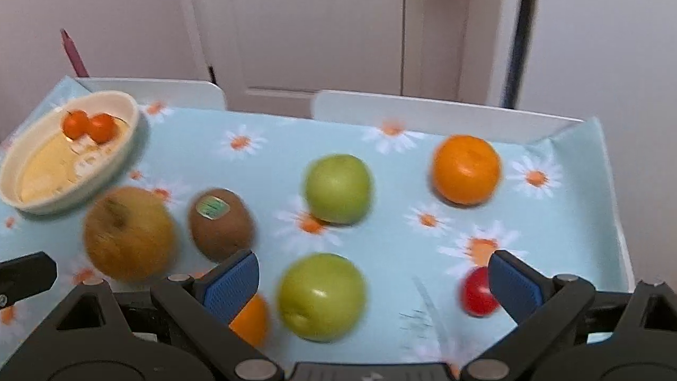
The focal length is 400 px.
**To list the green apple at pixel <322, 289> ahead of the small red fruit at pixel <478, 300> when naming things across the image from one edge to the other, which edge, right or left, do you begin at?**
Left.

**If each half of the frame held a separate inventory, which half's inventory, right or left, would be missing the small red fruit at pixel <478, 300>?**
Left.

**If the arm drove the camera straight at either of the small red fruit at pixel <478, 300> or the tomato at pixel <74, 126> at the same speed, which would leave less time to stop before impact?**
The small red fruit.

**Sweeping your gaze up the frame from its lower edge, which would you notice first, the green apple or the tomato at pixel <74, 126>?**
The green apple.

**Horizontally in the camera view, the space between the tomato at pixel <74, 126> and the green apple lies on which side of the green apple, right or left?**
Left.

